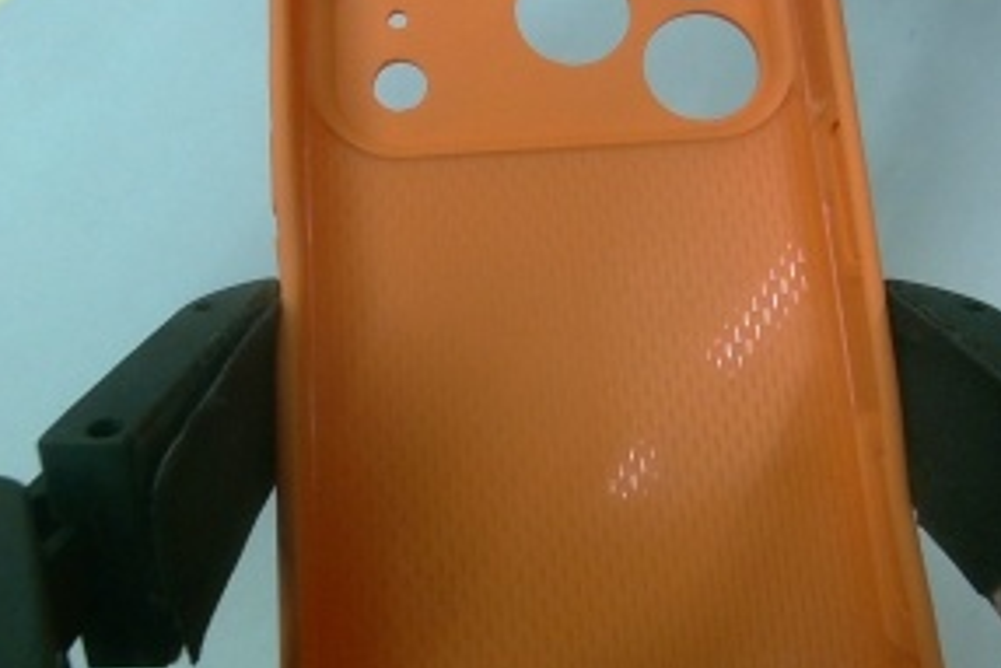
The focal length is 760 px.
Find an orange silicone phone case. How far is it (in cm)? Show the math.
Position in the image: (593, 505)
Edges: (285, 276), (880, 272)
Apparent size = sqrt((880 - 285)**2 + (276 - 272)**2) = 595 px
Physical size ~ 6.8 cm
Distance from the camera = focal length * physical size / apparent size = 760 * 6.8 / 595 = 8.7 cm
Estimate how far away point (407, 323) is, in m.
0.092
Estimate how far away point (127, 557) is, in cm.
6.0
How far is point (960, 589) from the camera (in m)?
0.139
